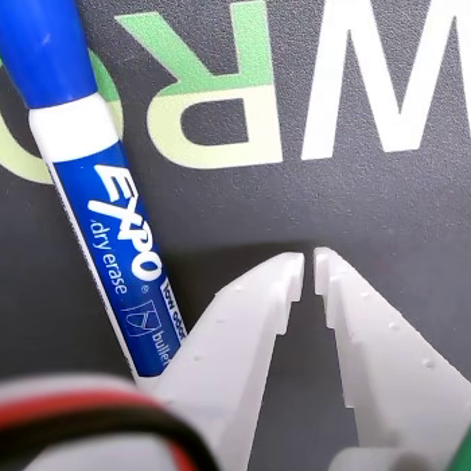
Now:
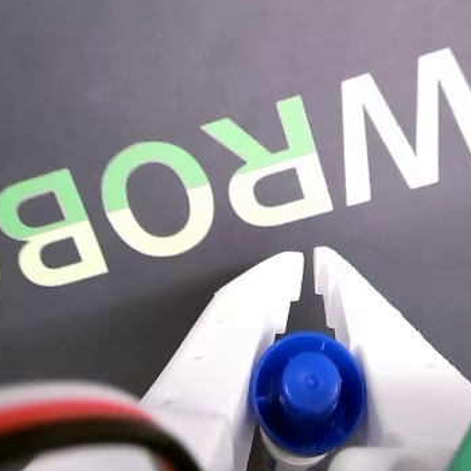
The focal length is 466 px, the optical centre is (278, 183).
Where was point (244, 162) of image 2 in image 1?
[173, 79]
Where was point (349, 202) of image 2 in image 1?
[304, 156]
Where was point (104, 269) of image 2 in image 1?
out of view
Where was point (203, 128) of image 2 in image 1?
[119, 20]
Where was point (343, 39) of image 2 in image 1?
out of view
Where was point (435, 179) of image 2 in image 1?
[415, 145]
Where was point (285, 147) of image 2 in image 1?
[233, 69]
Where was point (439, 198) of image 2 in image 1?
[418, 170]
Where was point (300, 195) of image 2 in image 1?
[243, 137]
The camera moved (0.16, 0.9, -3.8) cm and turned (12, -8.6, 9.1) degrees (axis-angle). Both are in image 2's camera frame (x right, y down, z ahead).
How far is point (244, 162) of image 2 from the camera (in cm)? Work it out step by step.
Same point in image 1: (173, 79)
Lens distortion: small
Corrected for the turn = (173, 79) rotated by (-12, 8.6, -9.1) degrees = (239, 191)
Parallax in y = 191 - 162 = 29 px
Pixels from centre = 191 - 183 = 8 px
Depth = (focal length · move down - pixels from centre · move ahead) / parallax = (466 · 0.9 - 8 · (-3.8)) / 29 = (419.4 - (-30.4)) / 29 = 449.8 / 29 = 15.5 cm
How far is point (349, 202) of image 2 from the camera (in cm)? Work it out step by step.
Same point in image 1: (304, 156)
Lens distortion: small
Corrected for the turn = (304, 156) rotated by (-12, 8.6, -9.1) degrees = (379, 245)
Parallax in y = 245 - 202 = 43 px
Pixels from centre = 245 - 183 = 62 px
Depth = (focal length · move down - pixels from centre · move ahead) / parallax = (466 · 0.9 - 62 · (-3.8)) / 43 = (419.4 - (-235.6)) / 43 = 655 / 43 = 15.2 cm
